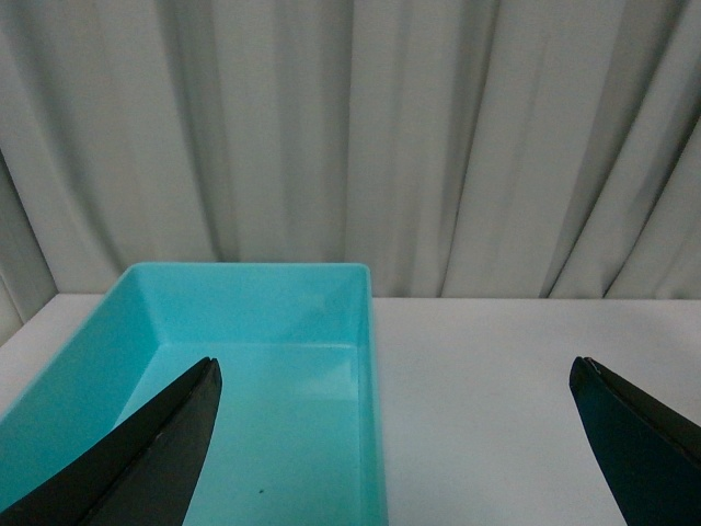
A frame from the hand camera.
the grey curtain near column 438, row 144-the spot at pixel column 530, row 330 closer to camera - The grey curtain near column 438, row 144.
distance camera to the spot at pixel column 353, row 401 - 0.426 meters.
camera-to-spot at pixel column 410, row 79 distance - 0.416 meters.
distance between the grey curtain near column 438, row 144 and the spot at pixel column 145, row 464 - 0.435 meters.
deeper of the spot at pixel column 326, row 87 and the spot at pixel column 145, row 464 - The spot at pixel column 326, row 87.
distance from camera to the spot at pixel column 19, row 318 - 0.519 meters.
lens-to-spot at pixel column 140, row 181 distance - 0.472 meters.
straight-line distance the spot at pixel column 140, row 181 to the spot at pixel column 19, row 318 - 0.233 meters.
